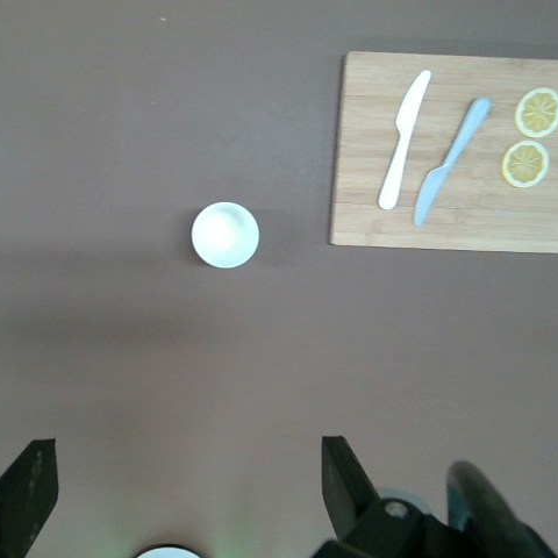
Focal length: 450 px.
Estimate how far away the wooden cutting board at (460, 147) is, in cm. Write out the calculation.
Real span ≈ 24.1 cm
Endpoints: (456, 249), (464, 56)
Span in pixels = sqrt((464 - 456)^2 + (249 - 56)^2) = 193 px
Distance from the camera = focal length * real span / span in pixels = 450 * 24.1 / 193 = 56.2 cm
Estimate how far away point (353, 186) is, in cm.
58.0
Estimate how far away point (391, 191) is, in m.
0.579
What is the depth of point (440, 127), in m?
0.566
